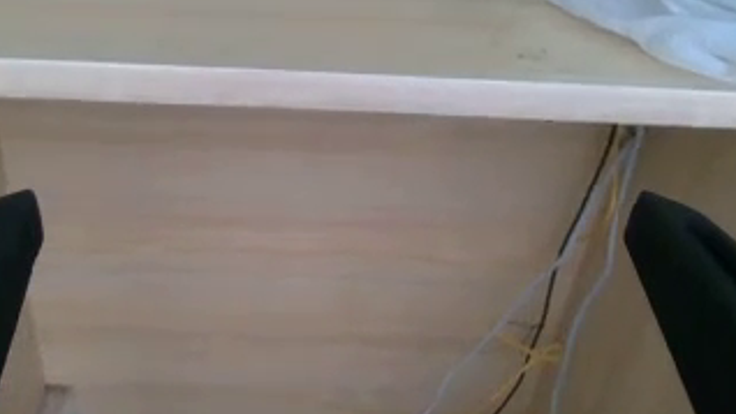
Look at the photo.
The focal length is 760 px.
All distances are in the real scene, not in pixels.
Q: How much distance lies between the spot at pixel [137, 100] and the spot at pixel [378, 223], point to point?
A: roughly 63.9 cm
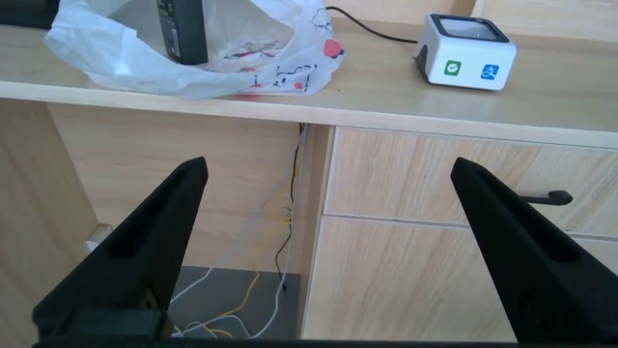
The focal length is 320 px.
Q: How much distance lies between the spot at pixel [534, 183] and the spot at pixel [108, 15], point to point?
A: roughly 54.7 cm
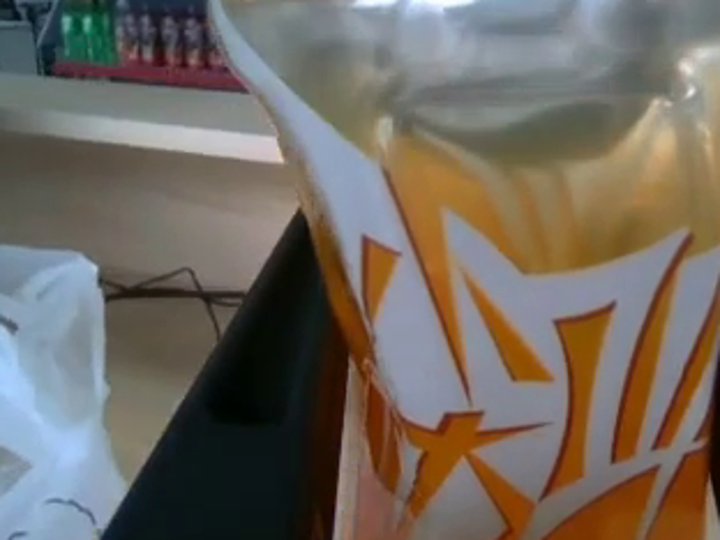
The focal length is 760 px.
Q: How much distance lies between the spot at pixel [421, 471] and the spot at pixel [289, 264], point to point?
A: roughly 3.1 cm
